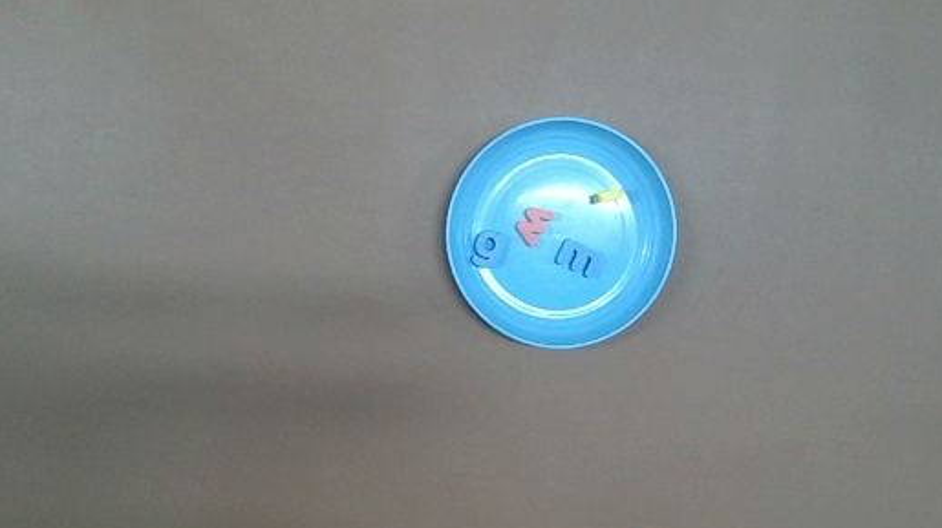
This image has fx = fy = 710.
How wide is the blue plate from the gripper's point of view (cm)?
Answer:
approx. 19.6 cm
